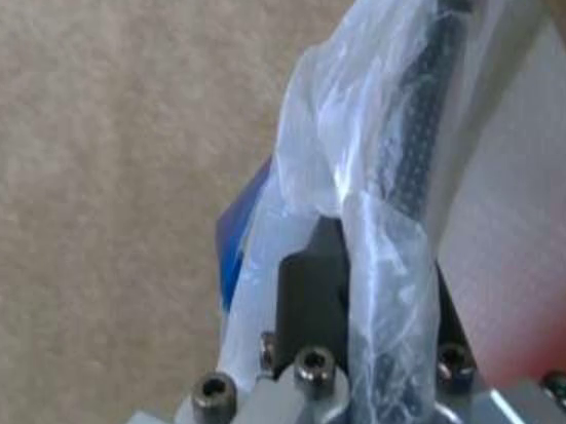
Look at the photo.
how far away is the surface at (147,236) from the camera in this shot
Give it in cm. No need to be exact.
roughly 46 centimeters
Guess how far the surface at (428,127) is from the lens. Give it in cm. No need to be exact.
roughly 11 centimeters
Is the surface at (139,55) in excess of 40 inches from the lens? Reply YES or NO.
NO
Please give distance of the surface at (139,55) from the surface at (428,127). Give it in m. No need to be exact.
roughly 0.45 meters
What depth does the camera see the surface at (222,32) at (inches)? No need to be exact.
roughly 21 inches
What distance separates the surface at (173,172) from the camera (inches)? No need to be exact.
roughly 19 inches
